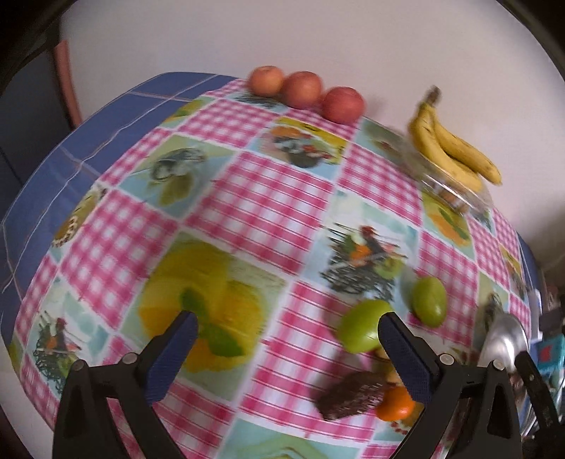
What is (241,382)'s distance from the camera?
0.14 meters

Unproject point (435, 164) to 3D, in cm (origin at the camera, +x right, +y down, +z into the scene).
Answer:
(21.1, -11.9, 23.6)

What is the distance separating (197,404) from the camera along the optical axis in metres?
0.13

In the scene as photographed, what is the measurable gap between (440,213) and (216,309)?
32.7cm

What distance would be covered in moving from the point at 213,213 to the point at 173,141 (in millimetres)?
150

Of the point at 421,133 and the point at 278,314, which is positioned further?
the point at 421,133

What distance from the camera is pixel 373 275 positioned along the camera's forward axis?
20.5 cm

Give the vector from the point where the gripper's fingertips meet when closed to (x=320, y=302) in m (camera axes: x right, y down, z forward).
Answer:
(0.031, 0.013, 0.055)

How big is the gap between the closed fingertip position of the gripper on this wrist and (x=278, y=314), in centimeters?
4.9

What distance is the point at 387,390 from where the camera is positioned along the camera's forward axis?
0.14 m

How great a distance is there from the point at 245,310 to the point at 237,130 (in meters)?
0.24

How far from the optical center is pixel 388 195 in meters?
0.26

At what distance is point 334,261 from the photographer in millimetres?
206

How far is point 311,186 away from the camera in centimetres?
24.2

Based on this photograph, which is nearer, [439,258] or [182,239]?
[182,239]

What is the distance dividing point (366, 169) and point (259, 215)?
170 millimetres

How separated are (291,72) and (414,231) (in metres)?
0.40

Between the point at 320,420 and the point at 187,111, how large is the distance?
1.474 ft

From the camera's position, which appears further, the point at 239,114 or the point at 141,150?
the point at 239,114

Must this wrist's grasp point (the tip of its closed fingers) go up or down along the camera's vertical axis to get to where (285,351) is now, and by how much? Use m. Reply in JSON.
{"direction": "down", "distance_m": 0.048}

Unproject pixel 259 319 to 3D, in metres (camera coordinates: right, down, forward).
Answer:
(-0.022, 0.058, 0.170)

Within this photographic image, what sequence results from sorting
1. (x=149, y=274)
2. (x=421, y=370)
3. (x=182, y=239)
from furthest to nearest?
(x=182, y=239), (x=149, y=274), (x=421, y=370)

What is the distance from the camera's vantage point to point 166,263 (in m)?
0.18

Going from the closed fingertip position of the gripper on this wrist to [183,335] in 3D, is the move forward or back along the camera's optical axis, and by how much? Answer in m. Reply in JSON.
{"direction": "back", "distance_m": 0.045}

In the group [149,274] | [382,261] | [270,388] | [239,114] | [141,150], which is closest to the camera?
[270,388]

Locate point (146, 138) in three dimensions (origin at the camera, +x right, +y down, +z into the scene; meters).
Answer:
(-0.215, -0.169, 0.250)

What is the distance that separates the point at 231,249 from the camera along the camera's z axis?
19.4 centimetres
